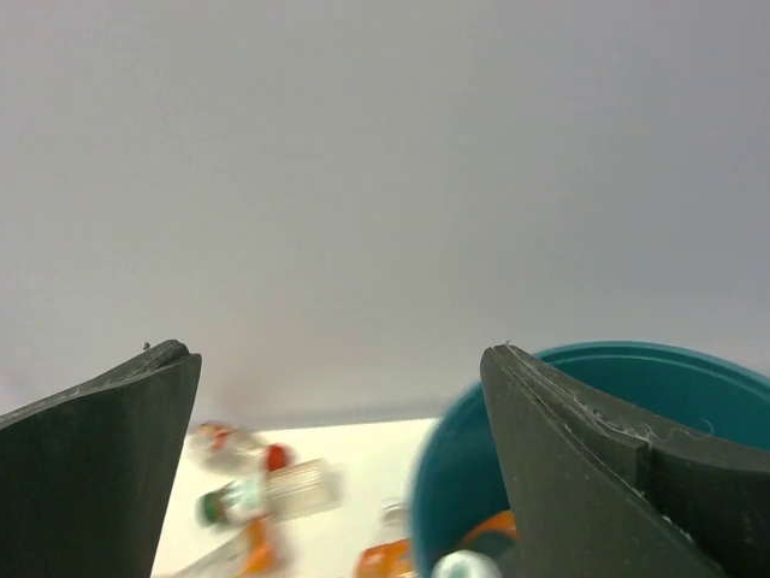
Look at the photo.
Operator: What lateral offset separates the bin seen at column 685, row 385 from the gripper's fingertips, in millimetres?
Robot: 230 millimeters to the right
Operator: In the direction the gripper is pointing, how far off is the bin seen at column 685, row 385, in millimetres?
Robot: 91 millimeters
